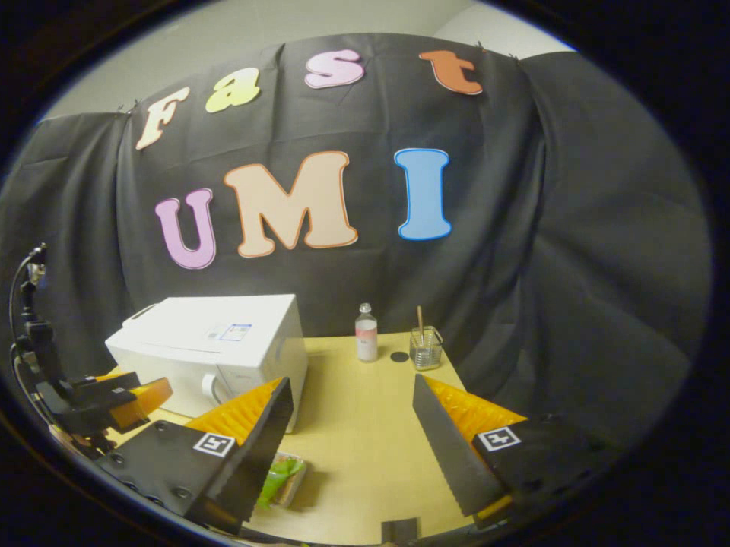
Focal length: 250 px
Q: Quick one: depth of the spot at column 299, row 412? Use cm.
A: 47.6
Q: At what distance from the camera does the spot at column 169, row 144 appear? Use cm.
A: 52.7
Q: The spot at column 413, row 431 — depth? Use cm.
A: 40.7
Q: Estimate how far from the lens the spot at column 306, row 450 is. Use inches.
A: 14.2
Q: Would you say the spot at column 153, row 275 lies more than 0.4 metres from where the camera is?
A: yep
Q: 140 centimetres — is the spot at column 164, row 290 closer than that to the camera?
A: yep
